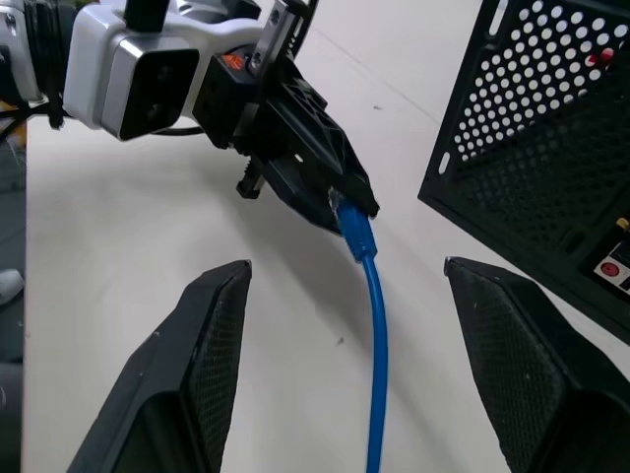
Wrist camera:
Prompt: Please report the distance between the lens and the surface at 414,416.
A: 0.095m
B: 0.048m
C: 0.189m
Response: C

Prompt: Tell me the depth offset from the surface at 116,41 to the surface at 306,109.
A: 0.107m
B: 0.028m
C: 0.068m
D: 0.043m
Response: B

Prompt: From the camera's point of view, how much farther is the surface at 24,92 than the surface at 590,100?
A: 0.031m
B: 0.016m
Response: A

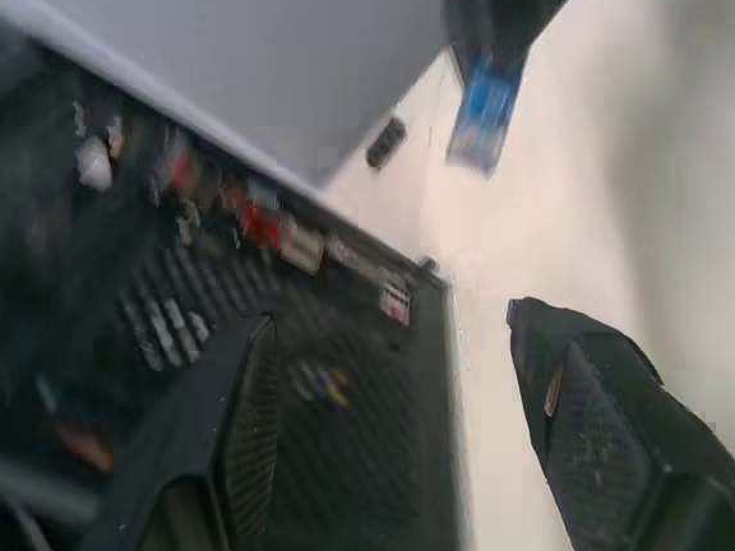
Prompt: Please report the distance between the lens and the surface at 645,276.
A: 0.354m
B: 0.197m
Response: B

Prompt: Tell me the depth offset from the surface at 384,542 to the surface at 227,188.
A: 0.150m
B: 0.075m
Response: B

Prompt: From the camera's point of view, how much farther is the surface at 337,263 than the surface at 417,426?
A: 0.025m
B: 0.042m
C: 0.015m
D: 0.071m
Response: B

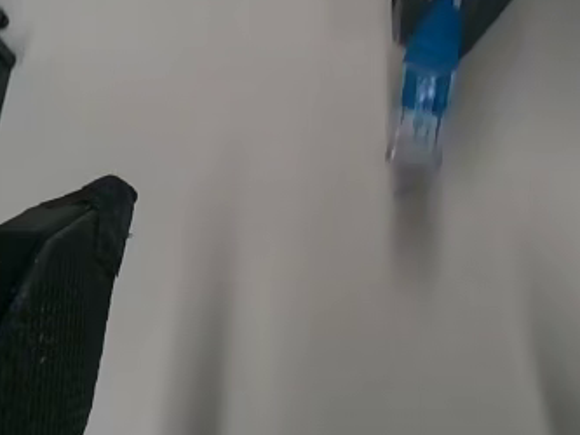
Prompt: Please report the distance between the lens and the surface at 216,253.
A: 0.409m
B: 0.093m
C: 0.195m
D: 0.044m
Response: C

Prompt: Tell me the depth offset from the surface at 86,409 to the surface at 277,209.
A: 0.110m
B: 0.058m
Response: A

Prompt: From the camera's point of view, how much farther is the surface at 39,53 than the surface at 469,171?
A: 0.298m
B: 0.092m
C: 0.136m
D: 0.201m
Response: B

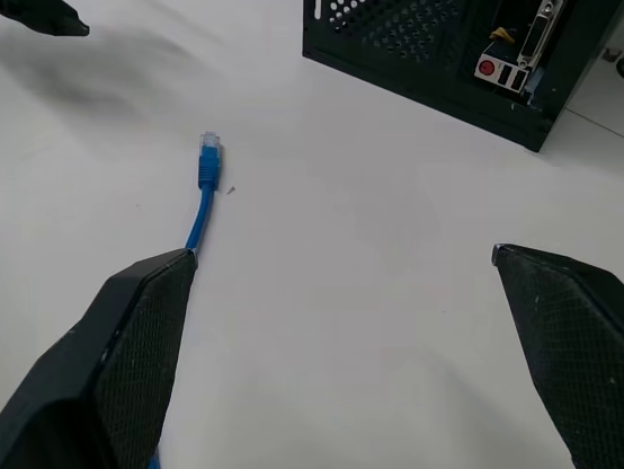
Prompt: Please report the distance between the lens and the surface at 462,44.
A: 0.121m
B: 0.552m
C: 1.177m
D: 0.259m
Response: D

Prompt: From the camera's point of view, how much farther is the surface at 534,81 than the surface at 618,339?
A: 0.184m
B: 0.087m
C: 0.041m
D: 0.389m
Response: A

